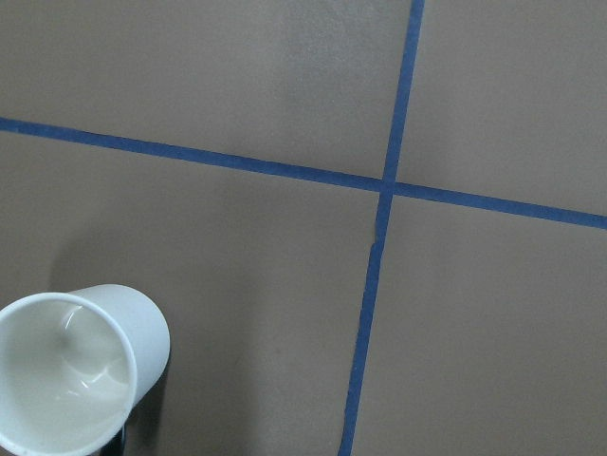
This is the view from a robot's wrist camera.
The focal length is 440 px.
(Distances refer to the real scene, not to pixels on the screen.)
The distance separating the point at (266, 341) and the point at (162, 402) is roughly 92 millimetres.
The distance from the camera to the point at (181, 135) is 337 millimetres.
Going straight from the point at (328, 254) to the point at (120, 218) covers 161 millimetres.
The range from the camera to the point at (325, 425) is 336 millimetres.
In camera coordinates, the point at (266, 341) has a depth of 336 millimetres.
The distance from the camera to the point at (162, 402) is 335 millimetres.
The depth at the point at (328, 254) is 338 millimetres.
Seen from the camera, the point at (395, 231) lies at a depth of 339 millimetres.
